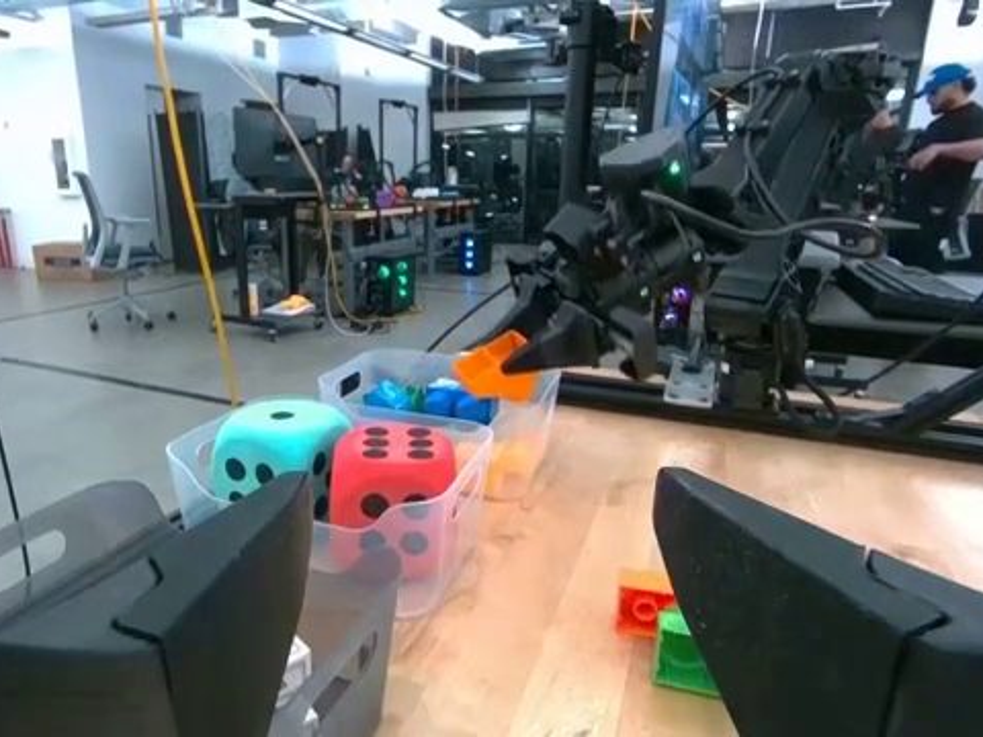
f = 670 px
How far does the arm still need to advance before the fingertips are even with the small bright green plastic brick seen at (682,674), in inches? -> 7.0 in
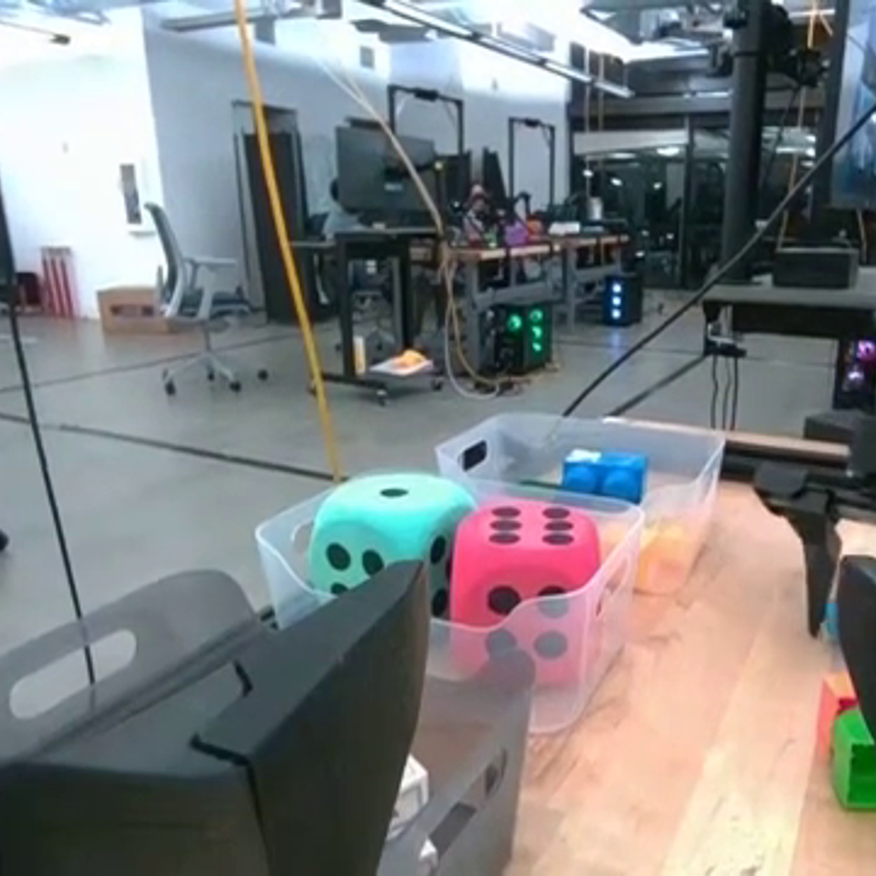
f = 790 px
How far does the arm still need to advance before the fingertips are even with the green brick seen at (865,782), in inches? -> 7.2 in
